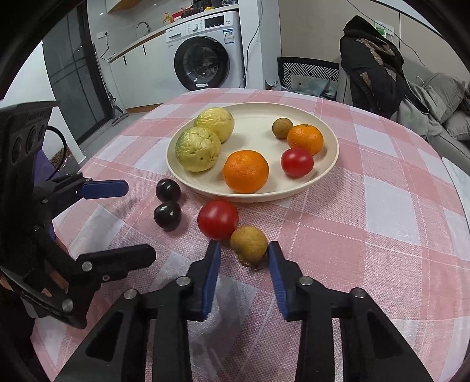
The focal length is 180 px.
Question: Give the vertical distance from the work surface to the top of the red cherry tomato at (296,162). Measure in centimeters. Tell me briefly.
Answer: It reaches 2.9 centimeters.

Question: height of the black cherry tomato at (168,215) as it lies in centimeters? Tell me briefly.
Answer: Its top is 2.1 centimeters up.

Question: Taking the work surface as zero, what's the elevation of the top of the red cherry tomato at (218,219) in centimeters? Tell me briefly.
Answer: Its top is 2.6 centimeters up.

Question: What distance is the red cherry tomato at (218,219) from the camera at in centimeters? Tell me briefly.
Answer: I'd estimate 12.3 centimeters.

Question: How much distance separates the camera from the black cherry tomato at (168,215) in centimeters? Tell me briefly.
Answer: I'd say 13.8 centimeters.

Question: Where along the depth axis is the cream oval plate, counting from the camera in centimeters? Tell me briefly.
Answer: Approximately 23.3 centimeters.

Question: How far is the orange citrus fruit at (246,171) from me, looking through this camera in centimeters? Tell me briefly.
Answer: That's 14.4 centimeters.

